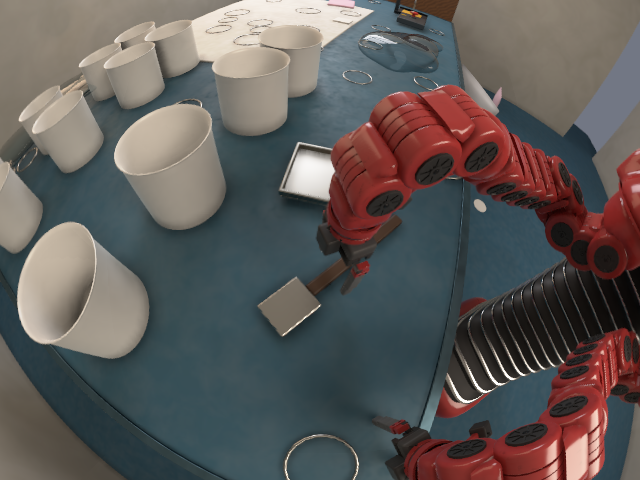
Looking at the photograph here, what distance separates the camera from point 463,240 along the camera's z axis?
1.875 ft

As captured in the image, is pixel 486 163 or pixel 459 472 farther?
pixel 486 163

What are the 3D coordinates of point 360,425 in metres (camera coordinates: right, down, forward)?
(0.068, 0.312, 0.379)

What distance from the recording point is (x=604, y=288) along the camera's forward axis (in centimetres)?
41.1

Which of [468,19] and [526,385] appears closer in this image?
[526,385]

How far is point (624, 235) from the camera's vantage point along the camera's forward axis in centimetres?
24.7

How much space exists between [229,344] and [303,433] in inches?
7.78

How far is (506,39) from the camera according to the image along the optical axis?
209.2 cm

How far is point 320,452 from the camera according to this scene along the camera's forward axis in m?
0.35

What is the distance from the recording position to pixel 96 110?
72.2 cm

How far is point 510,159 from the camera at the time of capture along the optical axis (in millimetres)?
246

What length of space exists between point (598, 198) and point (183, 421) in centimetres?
422.0

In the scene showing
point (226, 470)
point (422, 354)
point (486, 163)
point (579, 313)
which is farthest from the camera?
point (579, 313)

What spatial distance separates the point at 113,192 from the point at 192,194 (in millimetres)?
314

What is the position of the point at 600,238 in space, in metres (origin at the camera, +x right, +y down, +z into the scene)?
(0.498, -0.003, 0.297)

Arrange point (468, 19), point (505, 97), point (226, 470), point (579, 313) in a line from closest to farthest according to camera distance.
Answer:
point (226, 470) → point (579, 313) → point (468, 19) → point (505, 97)

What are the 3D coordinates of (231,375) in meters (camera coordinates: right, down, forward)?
(-0.149, 0.228, 0.401)

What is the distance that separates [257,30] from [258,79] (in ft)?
3.00

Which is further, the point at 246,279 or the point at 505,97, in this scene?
the point at 505,97

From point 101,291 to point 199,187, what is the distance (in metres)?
0.25

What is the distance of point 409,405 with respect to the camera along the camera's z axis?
40.0 cm

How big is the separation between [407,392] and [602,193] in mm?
4154

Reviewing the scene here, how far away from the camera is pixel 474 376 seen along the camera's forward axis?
2.786 ft
